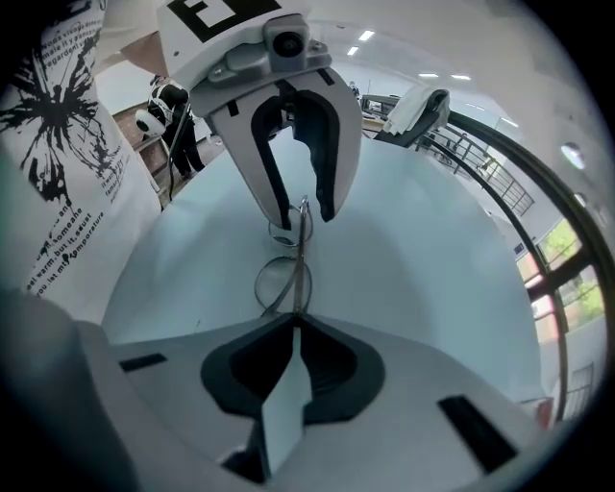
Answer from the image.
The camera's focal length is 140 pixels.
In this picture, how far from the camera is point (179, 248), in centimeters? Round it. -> 16 centimeters
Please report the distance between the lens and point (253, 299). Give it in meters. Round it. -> 0.13 meters
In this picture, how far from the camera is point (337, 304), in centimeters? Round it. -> 13 centimeters
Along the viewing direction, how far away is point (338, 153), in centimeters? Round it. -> 9 centimeters
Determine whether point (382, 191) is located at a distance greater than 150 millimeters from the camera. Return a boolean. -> True
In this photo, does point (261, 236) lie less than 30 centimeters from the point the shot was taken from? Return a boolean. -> True
